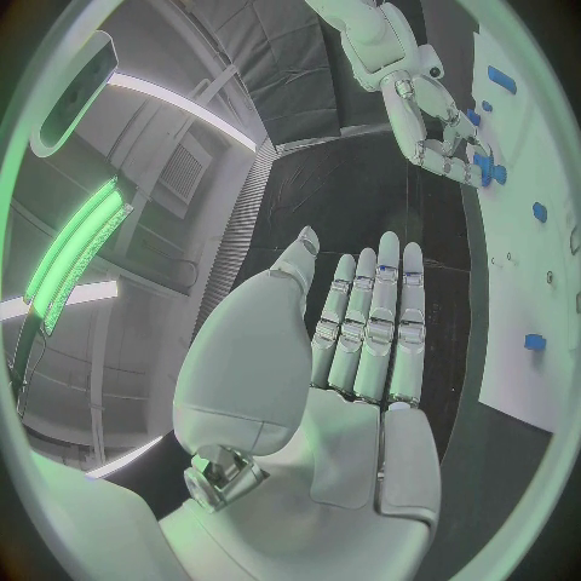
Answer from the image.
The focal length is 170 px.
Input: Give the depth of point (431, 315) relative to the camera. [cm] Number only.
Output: 50
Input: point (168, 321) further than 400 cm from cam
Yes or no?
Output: No.
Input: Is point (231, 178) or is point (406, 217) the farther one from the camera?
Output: point (231, 178)
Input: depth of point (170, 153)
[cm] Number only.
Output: 130
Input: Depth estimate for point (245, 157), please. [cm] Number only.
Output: 167
